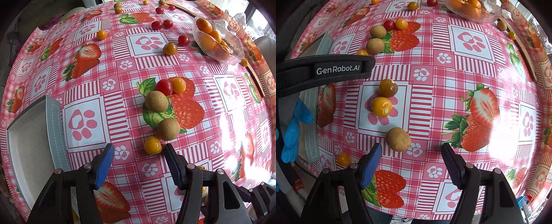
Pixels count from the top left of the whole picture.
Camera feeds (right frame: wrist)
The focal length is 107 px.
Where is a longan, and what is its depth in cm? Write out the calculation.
Pixel: (398, 139)
Endpoints: (387, 131), (408, 148)
Size in pixels = √((408 - 387)² + (148 - 131)²) = 27 px
True size ≈ 2.8 cm
Depth = focal length · true size / size in pixels = 107 · 2.8 / 27 = 11.1 cm
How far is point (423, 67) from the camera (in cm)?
12.6
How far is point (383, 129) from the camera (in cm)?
13.2
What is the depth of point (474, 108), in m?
0.12
